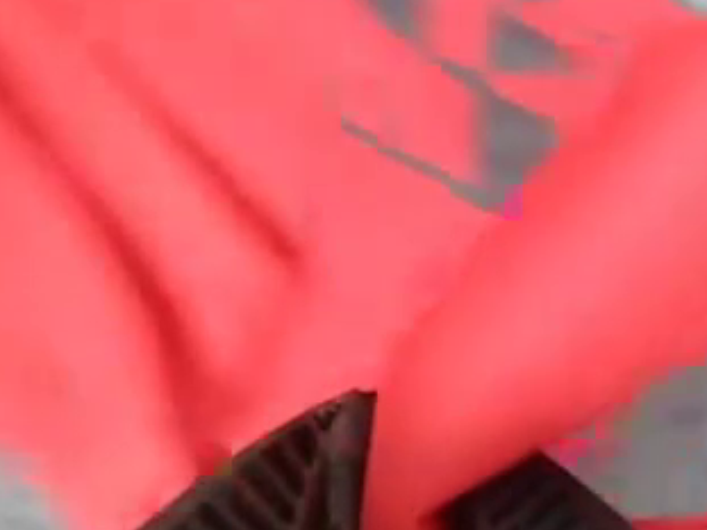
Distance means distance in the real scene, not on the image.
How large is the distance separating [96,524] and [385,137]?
0.316ft

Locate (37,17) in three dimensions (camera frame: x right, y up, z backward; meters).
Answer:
(-0.057, 0.045, -0.195)

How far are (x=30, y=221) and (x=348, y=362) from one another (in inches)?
2.51

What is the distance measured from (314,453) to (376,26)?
0.314ft

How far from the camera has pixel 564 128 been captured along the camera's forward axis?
0.190 meters

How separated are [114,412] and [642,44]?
12.0cm

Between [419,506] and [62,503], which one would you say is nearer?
[419,506]

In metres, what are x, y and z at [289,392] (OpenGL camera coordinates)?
(-0.012, -0.024, -0.198)

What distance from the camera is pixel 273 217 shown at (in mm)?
195

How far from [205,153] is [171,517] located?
0.099 metres

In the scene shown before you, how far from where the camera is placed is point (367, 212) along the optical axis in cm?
19.7

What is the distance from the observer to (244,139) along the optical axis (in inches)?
7.62

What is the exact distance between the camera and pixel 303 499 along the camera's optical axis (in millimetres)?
112

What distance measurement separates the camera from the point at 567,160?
187 mm

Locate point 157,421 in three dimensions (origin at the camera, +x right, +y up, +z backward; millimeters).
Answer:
(-36, -29, -198)

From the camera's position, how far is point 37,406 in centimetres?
20.7

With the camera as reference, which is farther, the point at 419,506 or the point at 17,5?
the point at 17,5

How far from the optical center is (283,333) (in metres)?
0.197

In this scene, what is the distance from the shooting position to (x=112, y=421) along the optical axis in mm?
200

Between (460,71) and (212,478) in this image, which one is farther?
(460,71)

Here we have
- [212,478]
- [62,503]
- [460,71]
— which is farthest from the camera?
[62,503]

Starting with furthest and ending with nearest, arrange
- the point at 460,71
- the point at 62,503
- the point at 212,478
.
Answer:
the point at 62,503 → the point at 460,71 → the point at 212,478
